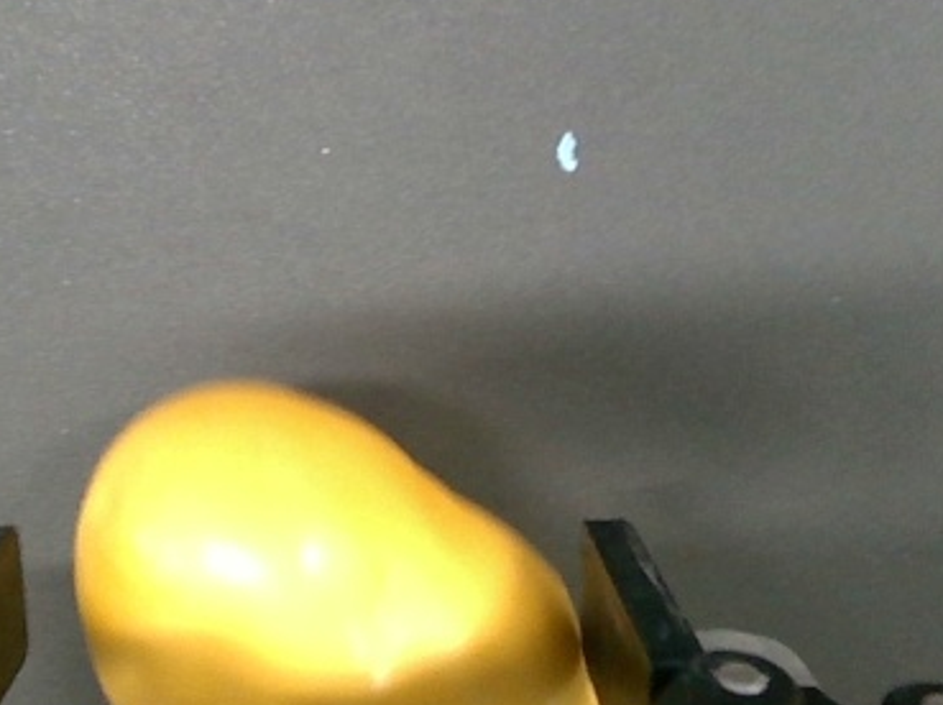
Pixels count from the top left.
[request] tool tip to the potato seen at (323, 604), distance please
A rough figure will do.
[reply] 3 cm
